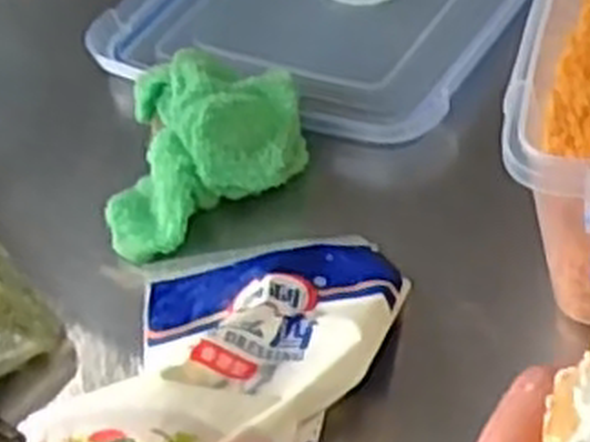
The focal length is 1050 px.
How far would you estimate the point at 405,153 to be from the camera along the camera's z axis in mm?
614

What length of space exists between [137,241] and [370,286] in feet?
0.448

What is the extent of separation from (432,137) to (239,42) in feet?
0.530

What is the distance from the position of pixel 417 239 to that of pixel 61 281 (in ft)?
0.602

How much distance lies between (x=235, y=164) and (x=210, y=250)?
0.048 meters

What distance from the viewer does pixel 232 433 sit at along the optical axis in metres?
0.421

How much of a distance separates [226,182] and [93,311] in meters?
0.094

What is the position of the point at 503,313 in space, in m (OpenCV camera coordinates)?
(0.099, 0.045, 0.493)

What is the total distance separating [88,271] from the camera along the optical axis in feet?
1.902

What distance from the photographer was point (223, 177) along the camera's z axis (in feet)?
1.887

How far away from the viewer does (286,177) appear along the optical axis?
0.582 metres

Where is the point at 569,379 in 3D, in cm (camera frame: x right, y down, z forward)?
(7.1, 4.2, 26.7)

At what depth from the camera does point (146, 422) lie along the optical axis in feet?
1.408

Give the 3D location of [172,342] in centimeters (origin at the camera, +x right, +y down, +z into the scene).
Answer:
(-5.7, 5.8, 52.3)

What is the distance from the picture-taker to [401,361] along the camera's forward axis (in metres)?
0.504

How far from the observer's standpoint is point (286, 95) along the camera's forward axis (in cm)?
60.4

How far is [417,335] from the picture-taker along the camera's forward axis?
50.8 centimetres
